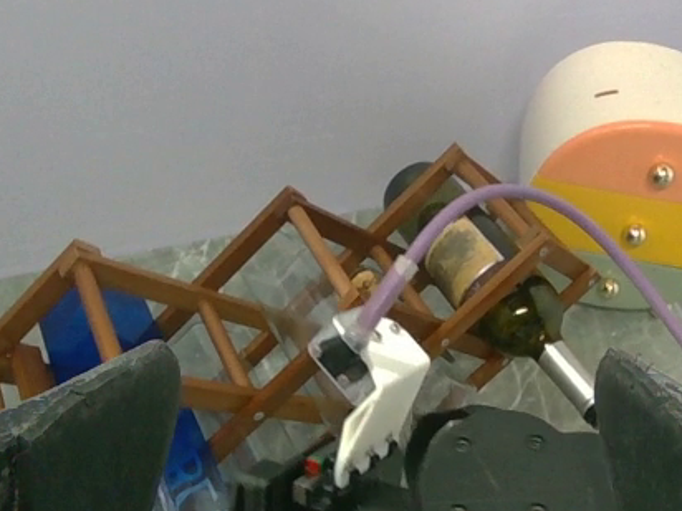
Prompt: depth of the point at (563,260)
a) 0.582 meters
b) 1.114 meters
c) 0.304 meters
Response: a) 0.582 meters

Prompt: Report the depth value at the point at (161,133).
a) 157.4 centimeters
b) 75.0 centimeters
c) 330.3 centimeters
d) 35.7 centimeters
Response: b) 75.0 centimeters

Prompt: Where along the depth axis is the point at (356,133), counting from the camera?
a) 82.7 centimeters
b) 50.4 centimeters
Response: a) 82.7 centimeters

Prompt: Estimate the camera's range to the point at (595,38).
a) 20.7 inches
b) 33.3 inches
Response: b) 33.3 inches

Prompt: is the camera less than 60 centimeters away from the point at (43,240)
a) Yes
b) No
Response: b) No

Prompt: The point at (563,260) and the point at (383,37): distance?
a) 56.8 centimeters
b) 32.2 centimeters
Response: b) 32.2 centimeters

